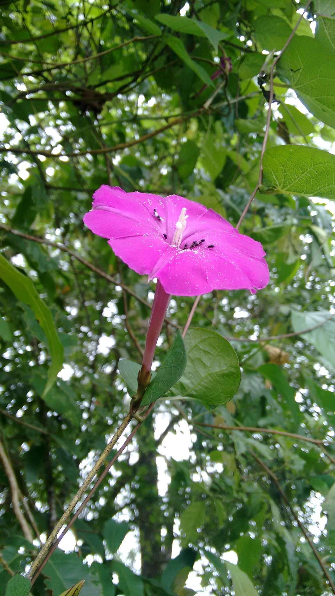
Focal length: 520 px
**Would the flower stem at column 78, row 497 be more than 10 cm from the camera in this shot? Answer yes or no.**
yes

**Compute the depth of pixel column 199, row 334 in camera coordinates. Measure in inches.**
Looks like 8 in.

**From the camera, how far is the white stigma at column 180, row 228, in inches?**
It's about 9 in away.

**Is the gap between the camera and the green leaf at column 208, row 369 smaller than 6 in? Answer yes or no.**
no

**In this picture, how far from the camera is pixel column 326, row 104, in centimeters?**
The depth is 29 cm.

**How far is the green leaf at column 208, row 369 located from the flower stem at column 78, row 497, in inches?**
About 3 in, straight-line.

